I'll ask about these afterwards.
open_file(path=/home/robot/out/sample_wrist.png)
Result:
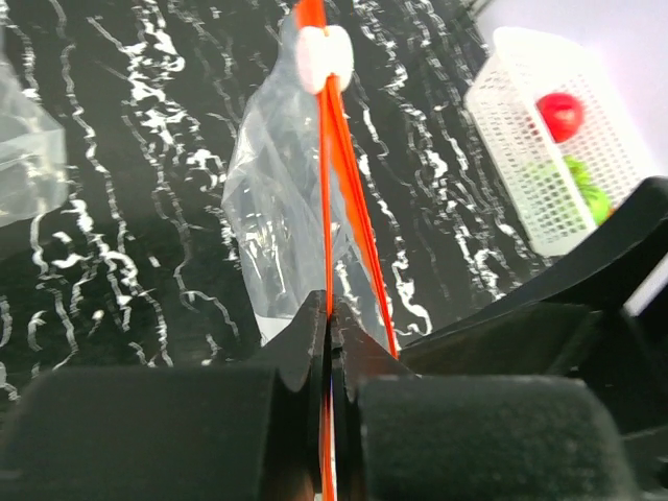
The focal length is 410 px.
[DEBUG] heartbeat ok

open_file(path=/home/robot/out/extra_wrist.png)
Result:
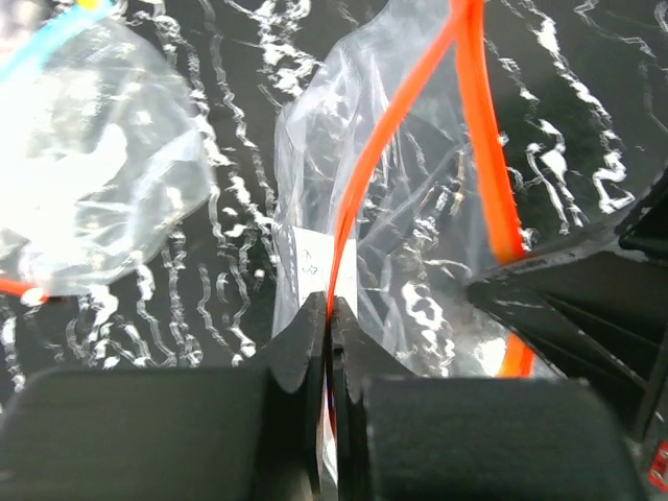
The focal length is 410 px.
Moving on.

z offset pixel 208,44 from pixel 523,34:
7.6 cm
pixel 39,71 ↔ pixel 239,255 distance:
23.4 cm
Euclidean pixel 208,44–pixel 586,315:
43.2 cm
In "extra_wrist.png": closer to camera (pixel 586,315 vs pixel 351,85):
Pixel 586,315
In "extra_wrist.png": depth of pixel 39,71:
35.0 cm
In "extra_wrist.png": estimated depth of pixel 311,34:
39.4 cm
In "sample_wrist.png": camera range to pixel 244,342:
35.4 cm
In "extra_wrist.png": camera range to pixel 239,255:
38.3 cm
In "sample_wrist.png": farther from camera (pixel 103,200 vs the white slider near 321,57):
Pixel 103,200
